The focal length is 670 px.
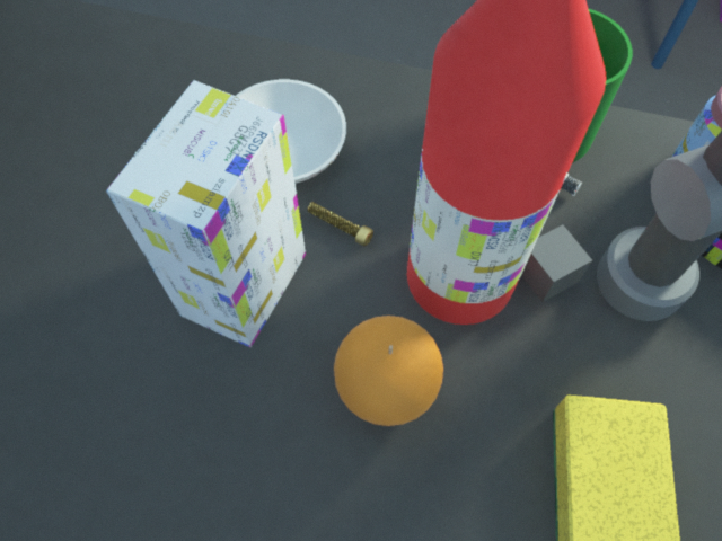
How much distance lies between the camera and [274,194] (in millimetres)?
439

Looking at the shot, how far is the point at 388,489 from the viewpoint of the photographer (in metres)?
0.469

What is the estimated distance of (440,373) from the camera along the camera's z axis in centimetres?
45.7

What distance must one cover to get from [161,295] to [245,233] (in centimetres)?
15.4

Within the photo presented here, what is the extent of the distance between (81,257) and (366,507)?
30.4 cm

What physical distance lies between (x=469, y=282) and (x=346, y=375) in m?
0.106

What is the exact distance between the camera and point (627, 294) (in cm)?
50.4

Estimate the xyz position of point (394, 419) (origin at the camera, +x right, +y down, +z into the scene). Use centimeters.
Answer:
(2.2, 10.0, 44.9)

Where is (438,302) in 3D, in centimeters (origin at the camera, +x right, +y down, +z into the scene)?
(5.8, 2.4, 50.6)

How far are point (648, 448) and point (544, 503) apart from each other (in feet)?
0.263

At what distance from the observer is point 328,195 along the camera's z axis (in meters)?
0.584

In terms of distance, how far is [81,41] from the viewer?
66.8cm

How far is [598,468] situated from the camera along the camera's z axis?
1.442ft

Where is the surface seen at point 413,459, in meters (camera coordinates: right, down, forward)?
(0.037, 0.135, 0.479)

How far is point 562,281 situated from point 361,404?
18.8cm

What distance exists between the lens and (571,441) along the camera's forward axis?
44.8cm

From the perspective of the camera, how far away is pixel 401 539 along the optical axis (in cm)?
45.4
